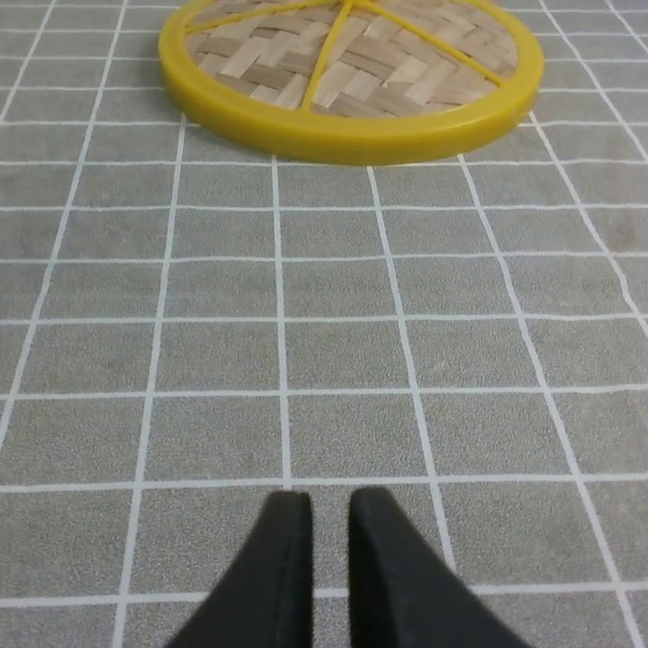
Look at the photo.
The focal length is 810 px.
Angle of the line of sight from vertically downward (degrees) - 48 deg
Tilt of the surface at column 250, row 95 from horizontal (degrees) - 8 deg
